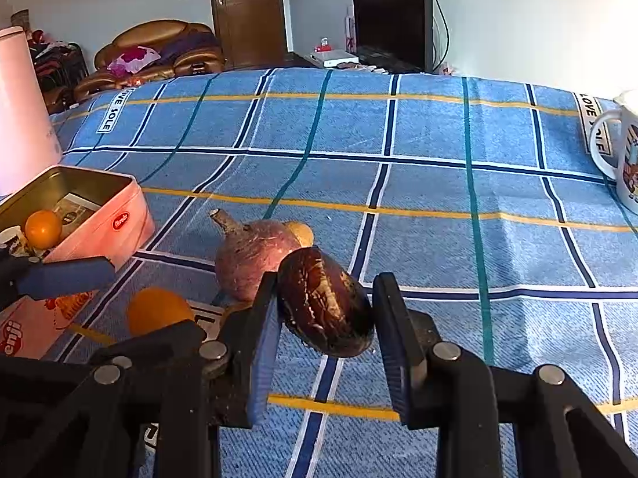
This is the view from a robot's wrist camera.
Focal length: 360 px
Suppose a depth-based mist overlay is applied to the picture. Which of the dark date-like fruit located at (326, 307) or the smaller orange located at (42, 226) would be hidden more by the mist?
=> the smaller orange
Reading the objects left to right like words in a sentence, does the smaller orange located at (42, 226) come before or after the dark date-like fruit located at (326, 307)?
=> before
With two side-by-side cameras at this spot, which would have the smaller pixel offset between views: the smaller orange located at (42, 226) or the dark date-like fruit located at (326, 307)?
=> the smaller orange
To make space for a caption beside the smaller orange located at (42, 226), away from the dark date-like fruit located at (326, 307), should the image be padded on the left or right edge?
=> left
